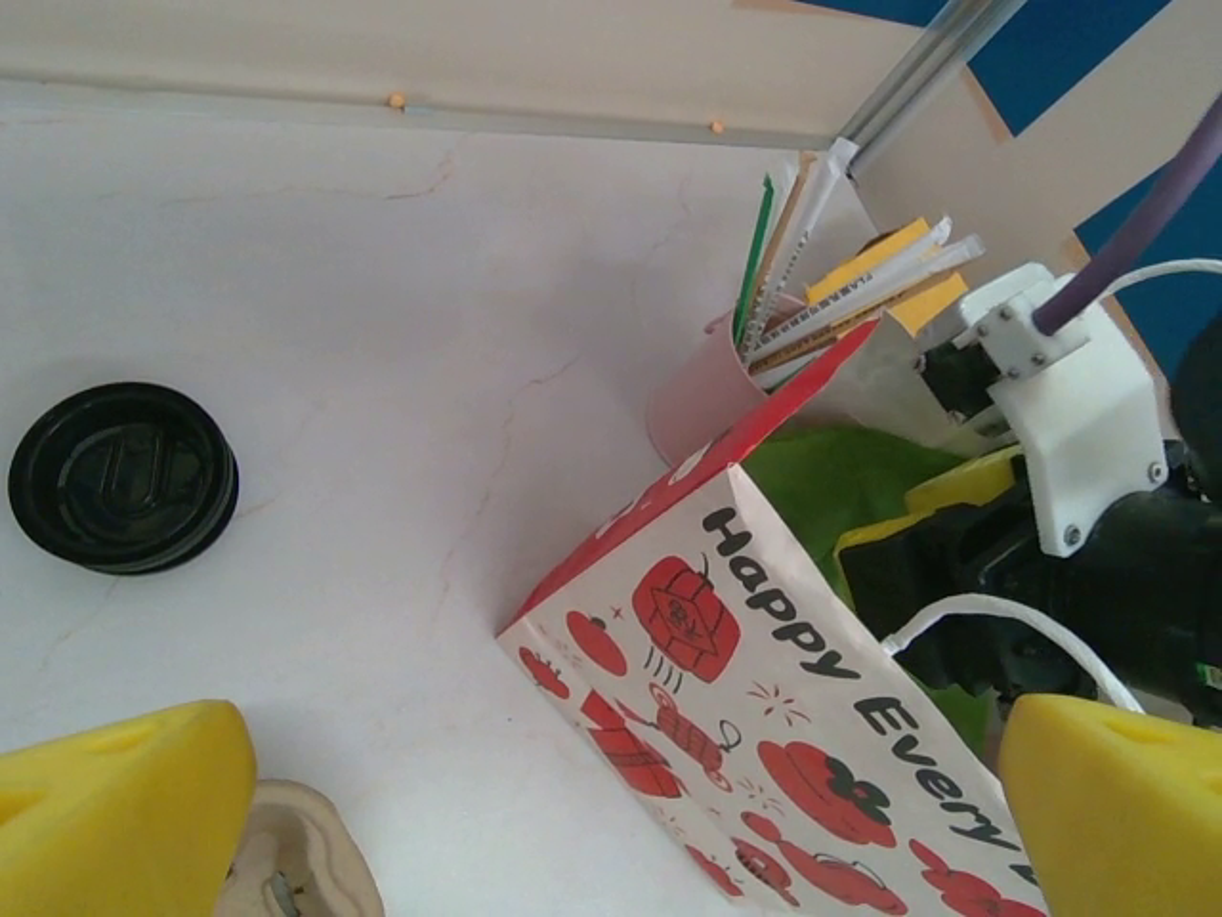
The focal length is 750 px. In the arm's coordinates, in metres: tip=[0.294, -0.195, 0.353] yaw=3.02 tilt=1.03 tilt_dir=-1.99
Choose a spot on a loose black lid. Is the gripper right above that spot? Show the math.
Loose black lid: pixel (125, 480)
Where the gripper would land: (339, 835)
Gap right in the image ≈ -0.122 m
Gap up in the image ≈ 0.153 m
Image right, in the arm's axes = (cos(yaw), sin(yaw)) = (cos(3.02), sin(3.02)) = (-0.993, 0.121)
Image up, in the arm's axes = (-sin(yaw), cos(yaw)) = (-0.121, -0.993)
Move = gap right × image right + gap up × image up = -0.122 × (-0.993, 0.121) + 0.153 × (-0.121, -0.993) = (0.103, -0.167) m
New position = tip + move = (0.294, -0.195) + (0.103, -0.167) = (0.397, -0.362) m
Distance to move = √(0.103² + (-0.167)²) = 0.196 m
Lined up (within 0.02 m)? 0.196 ≥ 0.02, so no
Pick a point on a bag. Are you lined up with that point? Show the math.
Bag: pixel (841, 726)
Where the gripper would land: (339, 835)
Gap right in the image ≈ 0.135 m
Gap up in the image ≈ 0.028 m
Image right, in the arm's axes = (cos(yaw), sin(yaw)) = (cos(3.02), sin(3.02)) = (-0.993, 0.121)
Image up, in the arm's axes = (-sin(yaw), cos(yaw)) = (-0.121, -0.993)
Move = gap right × image right + gap up × image up = 0.135 × (-0.993, 0.121) + 0.028 × (-0.121, -0.993) = (-0.137, -0.011) m
New position = tip + move = (0.294, -0.195) + (-0.137, -0.011) = (0.157, -0.206) m
Distance to move = √((-0.137)² + (-0.011)²) = 0.137 m
Lined up (within 0.02 m)? 0.137 ≥ 0.02, so no
